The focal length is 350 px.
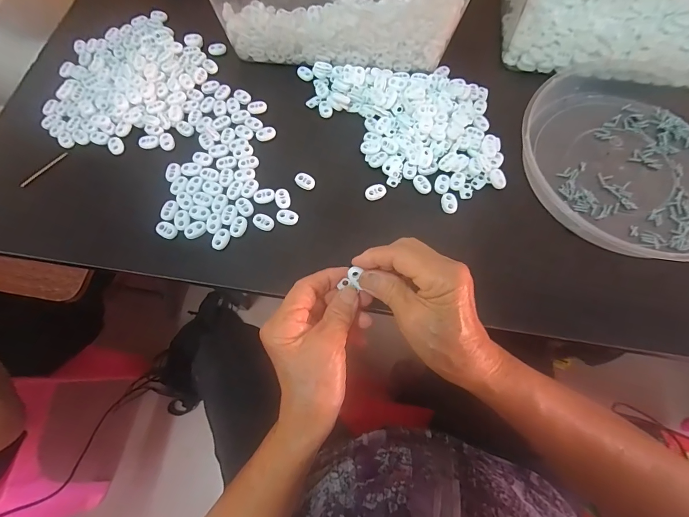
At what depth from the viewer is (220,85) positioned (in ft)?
1.359

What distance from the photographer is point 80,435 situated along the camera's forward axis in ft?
2.653

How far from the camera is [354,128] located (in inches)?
15.62

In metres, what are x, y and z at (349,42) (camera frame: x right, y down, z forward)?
(0.006, -0.248, 0.391)

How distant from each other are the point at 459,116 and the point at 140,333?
94.5cm

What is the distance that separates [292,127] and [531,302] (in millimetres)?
327

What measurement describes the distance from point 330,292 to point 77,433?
88.6cm

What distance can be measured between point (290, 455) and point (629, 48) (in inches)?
22.10

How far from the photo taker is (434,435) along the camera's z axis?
15.99 inches

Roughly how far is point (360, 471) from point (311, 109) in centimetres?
39.4

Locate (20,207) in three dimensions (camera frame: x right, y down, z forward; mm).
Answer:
(-358, -56, 370)

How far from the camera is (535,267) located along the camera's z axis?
1.207 ft

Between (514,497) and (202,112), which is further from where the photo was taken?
(202,112)

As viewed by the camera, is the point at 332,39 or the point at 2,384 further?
the point at 2,384

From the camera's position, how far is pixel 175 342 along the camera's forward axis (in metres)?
0.992

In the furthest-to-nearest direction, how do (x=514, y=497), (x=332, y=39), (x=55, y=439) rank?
(x=55, y=439), (x=332, y=39), (x=514, y=497)

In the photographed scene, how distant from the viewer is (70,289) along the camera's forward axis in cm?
54.5

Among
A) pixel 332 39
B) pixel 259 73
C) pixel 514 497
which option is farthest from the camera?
pixel 259 73

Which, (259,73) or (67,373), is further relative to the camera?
(67,373)

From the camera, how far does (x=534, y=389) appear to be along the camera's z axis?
0.805ft

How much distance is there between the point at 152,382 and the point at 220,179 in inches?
33.10

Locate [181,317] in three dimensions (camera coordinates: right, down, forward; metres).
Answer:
(-0.506, 0.181, 1.058)

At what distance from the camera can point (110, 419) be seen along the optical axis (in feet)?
2.927
